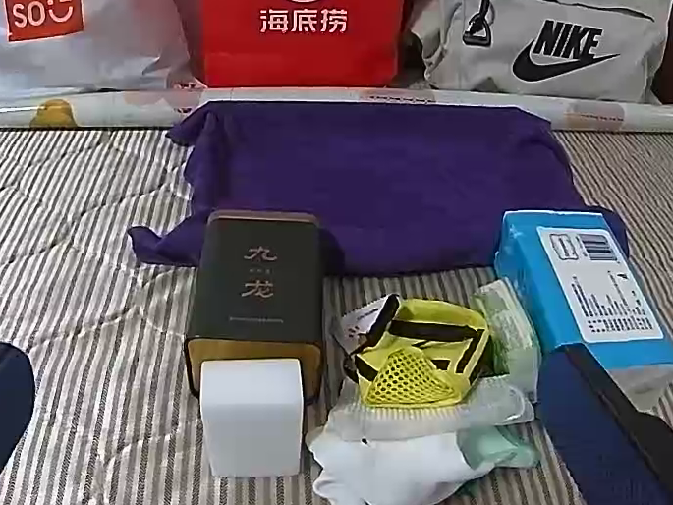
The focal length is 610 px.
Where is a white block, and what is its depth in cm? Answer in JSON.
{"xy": [251, 400], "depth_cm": 27.6}
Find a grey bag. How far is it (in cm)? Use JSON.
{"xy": [496, 23], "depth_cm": 65.0}
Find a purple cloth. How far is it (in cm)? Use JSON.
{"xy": [409, 187], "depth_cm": 55.1}
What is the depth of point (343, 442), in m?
0.284
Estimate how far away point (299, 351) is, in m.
0.330
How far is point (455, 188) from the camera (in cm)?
55.1
